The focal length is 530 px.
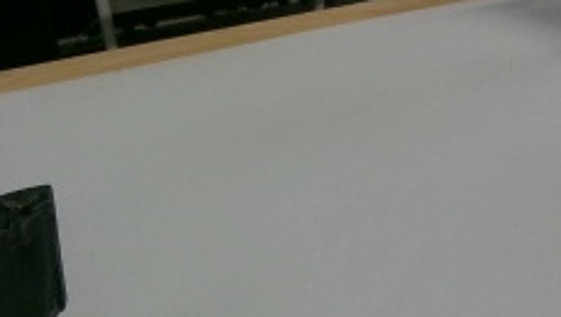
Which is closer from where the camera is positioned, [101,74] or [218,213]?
[218,213]

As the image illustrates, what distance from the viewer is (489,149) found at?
1.051 ft

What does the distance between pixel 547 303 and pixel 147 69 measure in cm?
32.6

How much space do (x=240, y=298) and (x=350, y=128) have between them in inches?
6.15

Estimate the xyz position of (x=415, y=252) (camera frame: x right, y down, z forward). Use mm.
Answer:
(63, 44, 248)

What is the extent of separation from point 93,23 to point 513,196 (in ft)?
5.873

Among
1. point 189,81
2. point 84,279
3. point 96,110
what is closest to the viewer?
point 84,279

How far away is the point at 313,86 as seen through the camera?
0.394 metres

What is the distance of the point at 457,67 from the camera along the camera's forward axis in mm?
420

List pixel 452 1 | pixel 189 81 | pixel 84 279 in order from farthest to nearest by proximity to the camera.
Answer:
pixel 452 1 → pixel 189 81 → pixel 84 279

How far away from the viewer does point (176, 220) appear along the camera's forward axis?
0.882 feet

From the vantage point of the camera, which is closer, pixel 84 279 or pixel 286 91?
pixel 84 279

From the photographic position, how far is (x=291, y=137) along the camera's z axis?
334mm

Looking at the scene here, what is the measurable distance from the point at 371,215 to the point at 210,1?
183.4 cm

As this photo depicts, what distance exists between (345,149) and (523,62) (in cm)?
19.6

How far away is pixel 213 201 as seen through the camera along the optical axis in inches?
11.07

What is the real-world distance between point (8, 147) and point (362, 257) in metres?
0.230

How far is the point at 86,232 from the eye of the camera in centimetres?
26.1

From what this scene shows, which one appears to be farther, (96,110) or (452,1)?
(452,1)

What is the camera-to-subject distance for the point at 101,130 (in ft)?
1.129

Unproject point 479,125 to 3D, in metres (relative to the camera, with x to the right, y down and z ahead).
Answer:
(0.128, -0.021, 0.344)

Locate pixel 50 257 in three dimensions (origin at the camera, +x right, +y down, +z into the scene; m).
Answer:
(-0.037, 0.016, 0.084)

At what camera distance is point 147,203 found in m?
0.280
